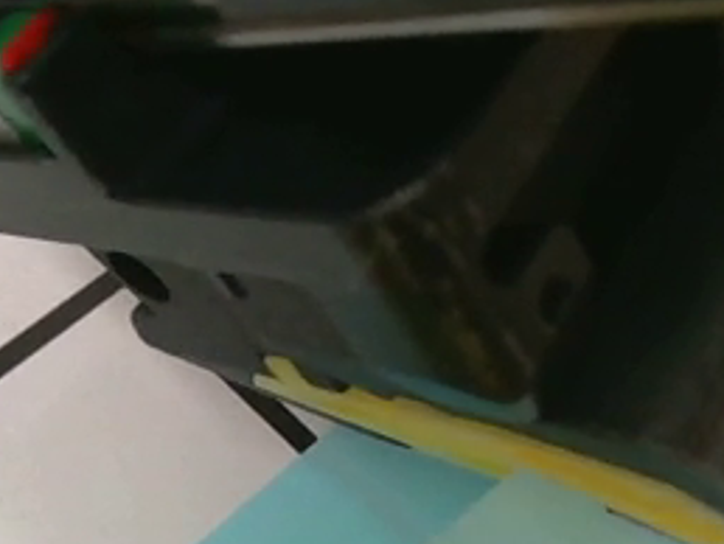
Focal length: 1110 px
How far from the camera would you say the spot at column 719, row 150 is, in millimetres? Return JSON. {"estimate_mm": 74}
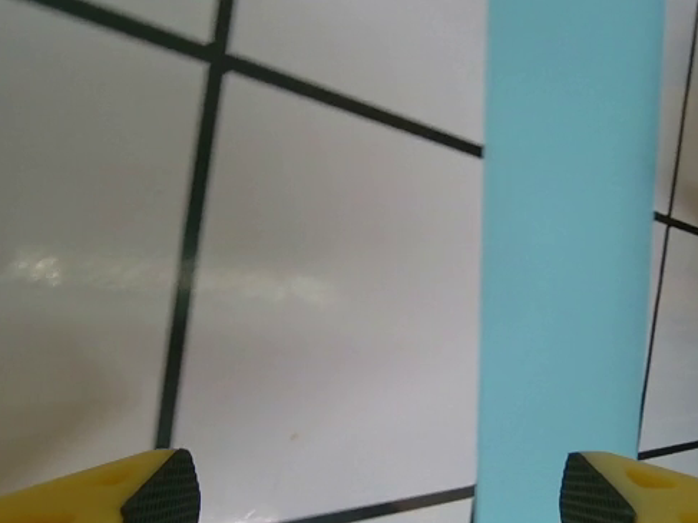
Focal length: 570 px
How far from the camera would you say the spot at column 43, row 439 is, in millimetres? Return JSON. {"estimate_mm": 101}
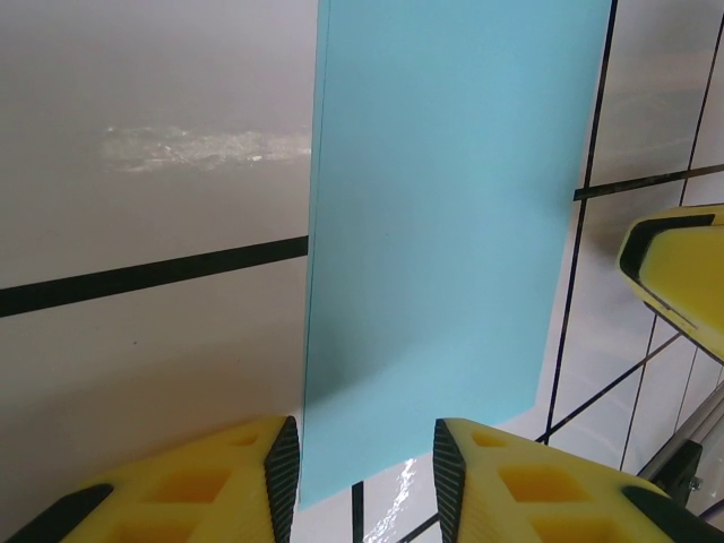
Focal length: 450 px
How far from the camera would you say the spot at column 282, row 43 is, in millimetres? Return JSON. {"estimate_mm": 76}
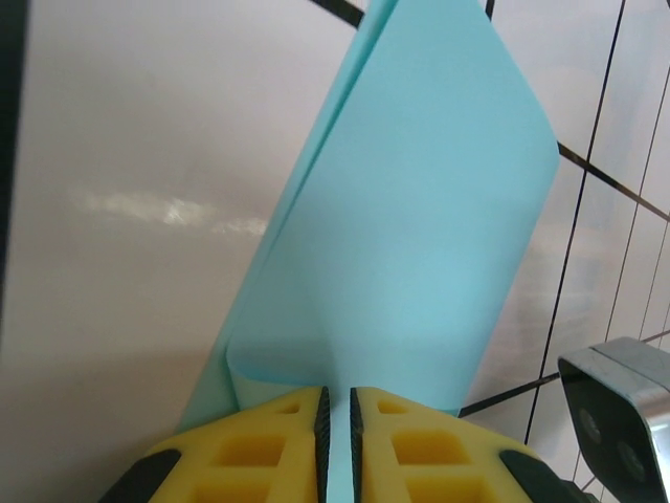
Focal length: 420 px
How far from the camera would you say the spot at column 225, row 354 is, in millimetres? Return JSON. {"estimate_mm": 77}
